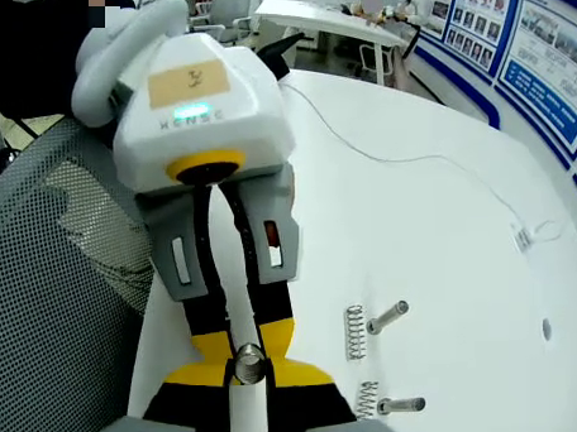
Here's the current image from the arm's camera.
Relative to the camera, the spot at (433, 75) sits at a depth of 287.2 centimetres.
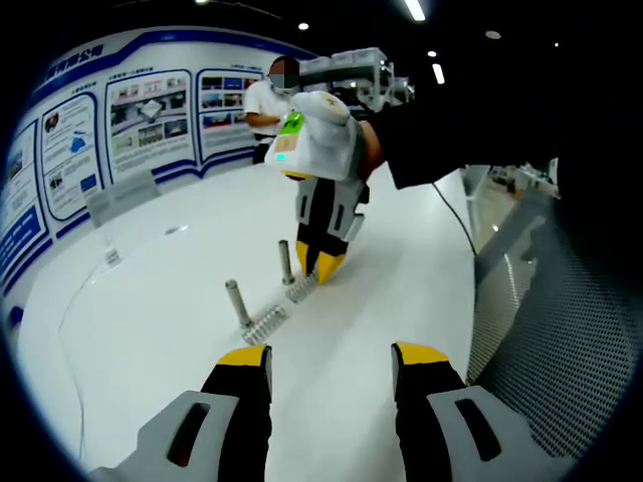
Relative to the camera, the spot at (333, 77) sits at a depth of 217.3 centimetres.
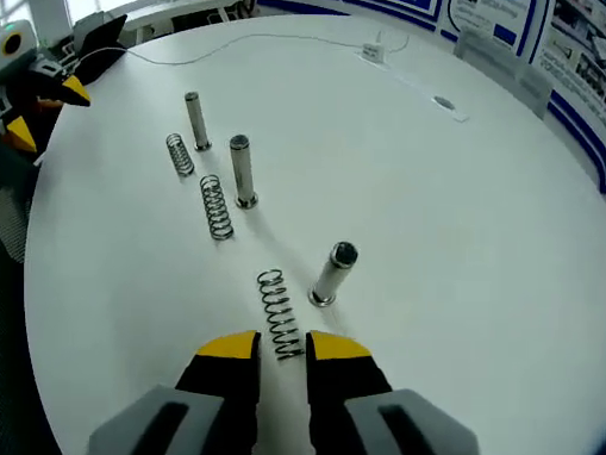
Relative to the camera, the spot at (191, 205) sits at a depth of 17.8 centimetres.
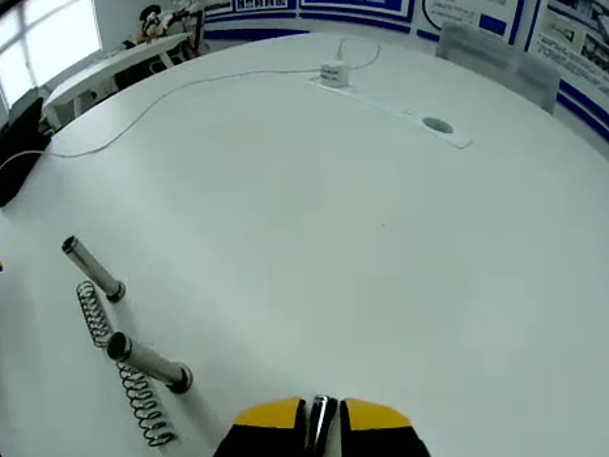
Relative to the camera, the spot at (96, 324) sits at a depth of 13.9 centimetres.
